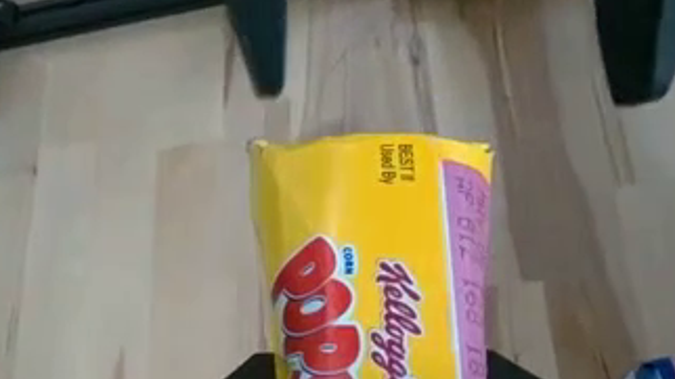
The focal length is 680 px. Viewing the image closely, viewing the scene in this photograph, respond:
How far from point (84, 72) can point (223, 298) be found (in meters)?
0.20

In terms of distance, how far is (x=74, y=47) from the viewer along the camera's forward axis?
492mm

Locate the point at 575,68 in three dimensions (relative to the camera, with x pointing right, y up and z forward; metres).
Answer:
(0.136, 0.069, 0.405)

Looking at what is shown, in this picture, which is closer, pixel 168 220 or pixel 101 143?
pixel 168 220

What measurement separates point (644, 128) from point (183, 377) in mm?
288

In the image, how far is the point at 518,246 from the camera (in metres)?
0.36

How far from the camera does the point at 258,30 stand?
106 mm

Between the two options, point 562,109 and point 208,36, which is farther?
point 208,36

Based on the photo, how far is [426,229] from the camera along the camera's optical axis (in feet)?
0.31

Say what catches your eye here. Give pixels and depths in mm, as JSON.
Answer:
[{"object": "held box", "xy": [372, 371], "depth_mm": 82}]

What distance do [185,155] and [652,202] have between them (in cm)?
27.2

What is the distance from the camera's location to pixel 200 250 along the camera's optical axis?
40.2 centimetres

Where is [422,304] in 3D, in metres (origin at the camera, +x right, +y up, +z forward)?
(0.011, -0.015, 0.088)

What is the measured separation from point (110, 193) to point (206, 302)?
0.10m

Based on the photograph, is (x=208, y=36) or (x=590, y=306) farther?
(x=208, y=36)

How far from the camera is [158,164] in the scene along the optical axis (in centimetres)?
43.5

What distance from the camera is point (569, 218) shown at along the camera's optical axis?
36.6 centimetres

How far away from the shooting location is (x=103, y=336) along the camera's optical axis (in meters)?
0.39
